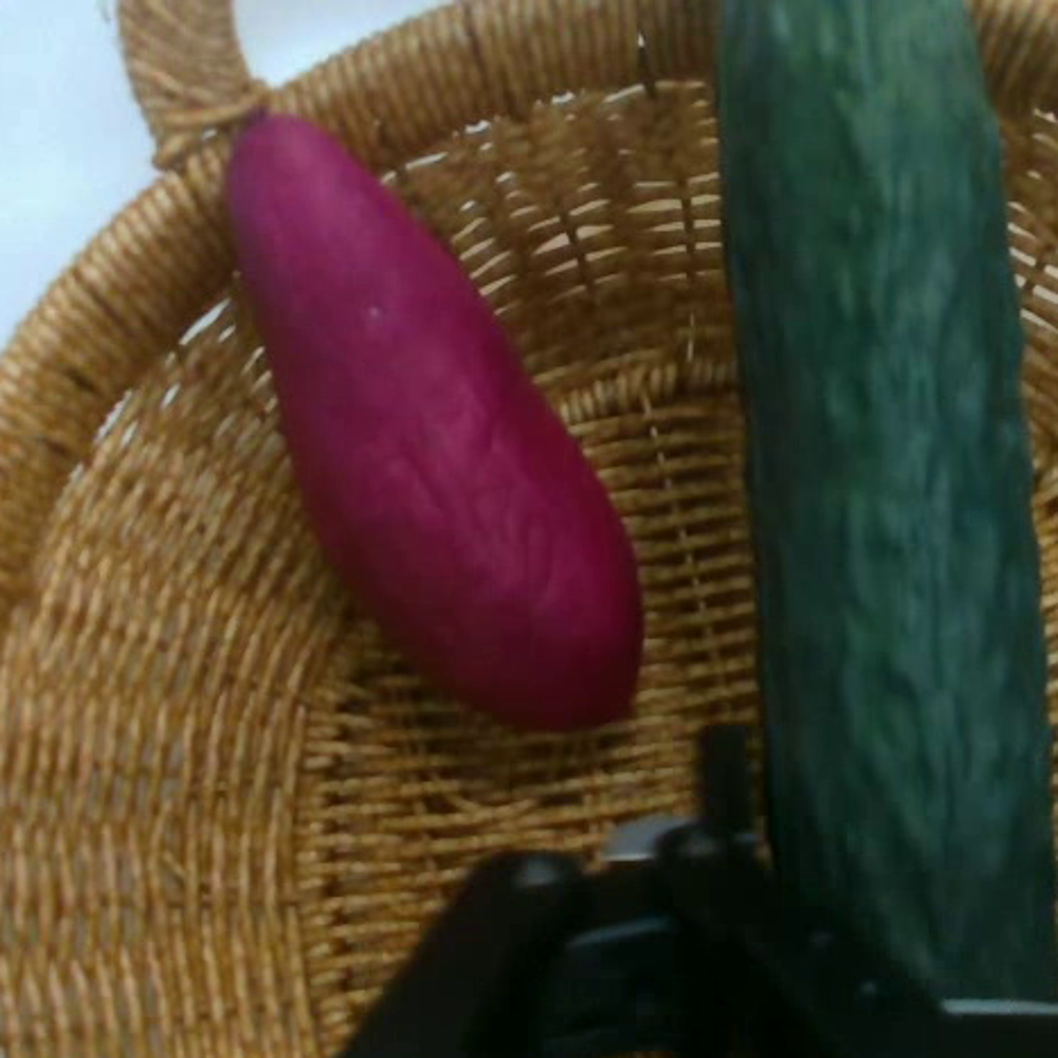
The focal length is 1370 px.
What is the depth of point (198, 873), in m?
0.261
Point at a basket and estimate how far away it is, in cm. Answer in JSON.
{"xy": [121, 748], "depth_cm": 25.6}
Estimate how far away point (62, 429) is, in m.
0.233
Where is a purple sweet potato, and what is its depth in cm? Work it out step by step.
Position in the image: (427, 476)
Endpoints: (231, 156), (594, 723)
Size in pixels = √((594 − 231)² + (723 − 156)²) = 673 px
Physical size ≈ 11.3 cm
Distance from the camera = focal length × physical size ÷ size in pixels = 1370 × 11.3 ÷ 673 = 23.0 cm
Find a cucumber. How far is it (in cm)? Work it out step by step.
Position in the image: (880, 454)
Endpoints: (753, 511), (1031, 489)
Size in pixels = √((1031 − 753)² + (511 − 489)²) = 279 px
Physical size ≈ 3.6 cm
Distance from the camera = focal length × physical size ÷ size in pixels = 1370 × 3.6 ÷ 279 = 17.7 cm
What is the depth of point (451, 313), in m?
0.225
